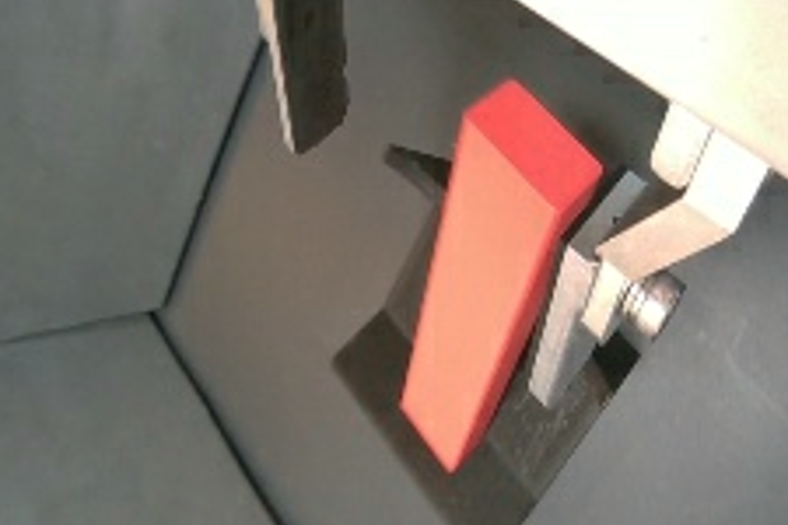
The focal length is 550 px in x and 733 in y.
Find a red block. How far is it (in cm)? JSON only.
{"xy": [520, 183], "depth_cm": 16.9}
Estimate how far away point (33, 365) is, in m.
0.426
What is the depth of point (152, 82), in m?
0.360
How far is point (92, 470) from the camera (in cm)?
39.6
